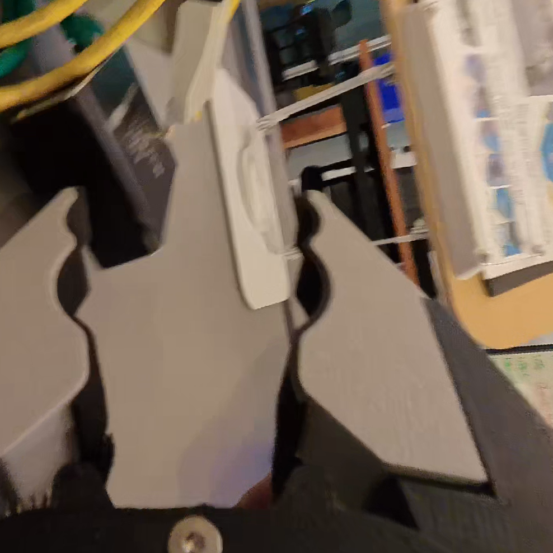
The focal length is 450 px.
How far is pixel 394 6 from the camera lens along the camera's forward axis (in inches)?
14.34

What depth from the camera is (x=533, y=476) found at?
71 millimetres

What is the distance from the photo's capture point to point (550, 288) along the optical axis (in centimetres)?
43.6

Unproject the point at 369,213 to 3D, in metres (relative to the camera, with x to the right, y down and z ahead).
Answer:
(0.317, -0.249, 1.759)

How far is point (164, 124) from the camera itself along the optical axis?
19.0cm

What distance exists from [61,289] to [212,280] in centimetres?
23.0

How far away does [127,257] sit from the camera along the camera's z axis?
0.16m

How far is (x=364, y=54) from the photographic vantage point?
5.341 feet

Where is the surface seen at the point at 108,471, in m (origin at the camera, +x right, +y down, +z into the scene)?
(-0.068, 0.075, 0.174)

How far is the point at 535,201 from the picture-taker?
0.43 m

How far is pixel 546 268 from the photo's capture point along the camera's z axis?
43.4cm

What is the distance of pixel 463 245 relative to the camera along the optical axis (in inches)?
14.45

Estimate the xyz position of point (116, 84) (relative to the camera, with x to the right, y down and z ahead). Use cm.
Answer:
(-6.0, -7.2, 15.2)
